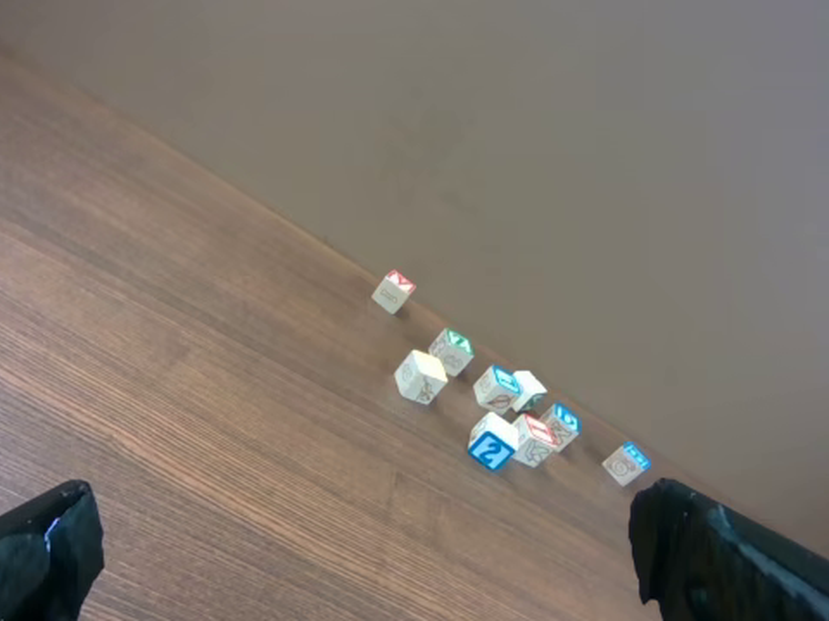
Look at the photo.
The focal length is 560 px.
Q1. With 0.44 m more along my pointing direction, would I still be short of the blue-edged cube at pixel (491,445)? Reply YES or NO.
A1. NO

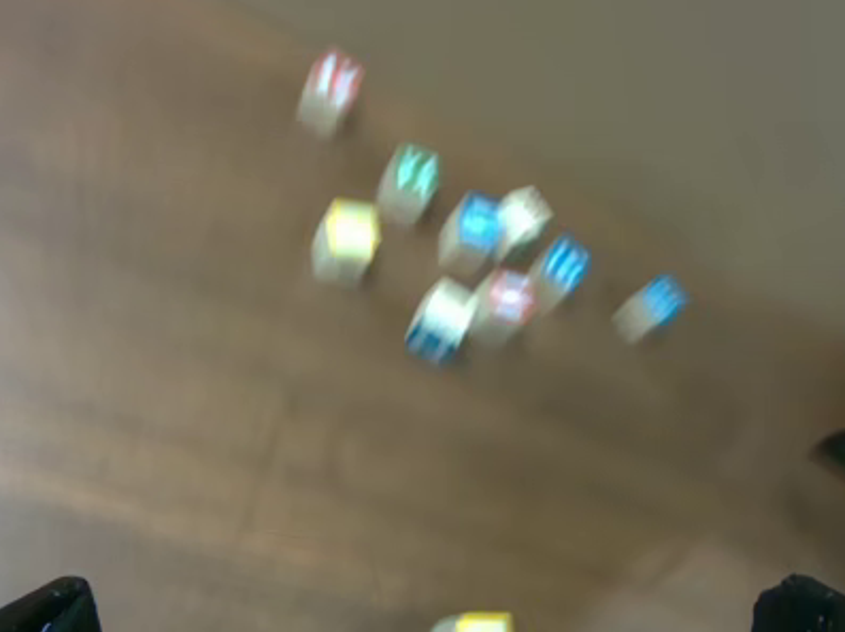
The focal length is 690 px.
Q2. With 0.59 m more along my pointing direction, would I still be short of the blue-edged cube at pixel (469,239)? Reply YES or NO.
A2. NO

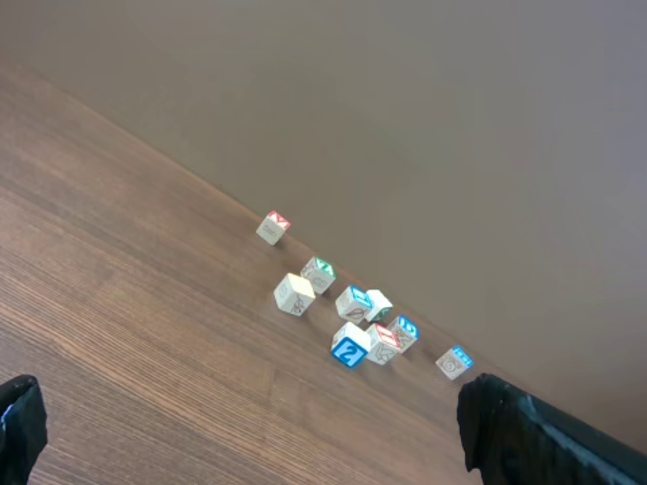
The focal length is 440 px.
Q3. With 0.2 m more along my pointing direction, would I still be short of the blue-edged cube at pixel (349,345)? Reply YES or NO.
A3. YES

